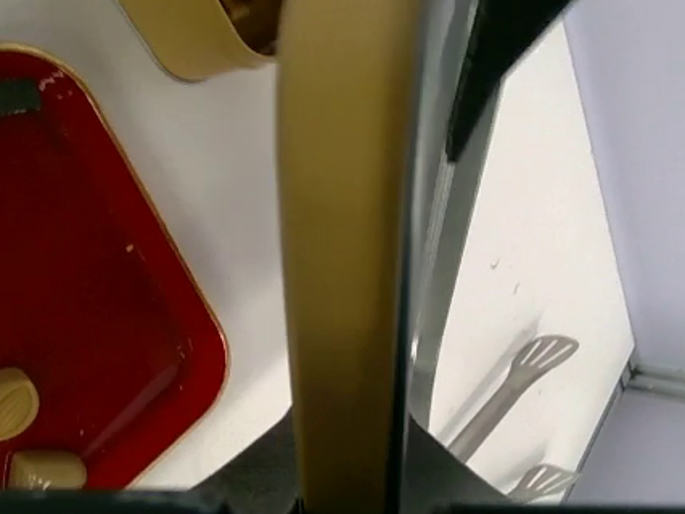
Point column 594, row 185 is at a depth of 24.6 inches.
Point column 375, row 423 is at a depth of 2.6 inches.
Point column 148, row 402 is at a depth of 11.0 inches.
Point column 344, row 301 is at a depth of 2.4 inches.
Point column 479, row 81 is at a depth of 4.5 inches.
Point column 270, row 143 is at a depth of 12.8 inches.
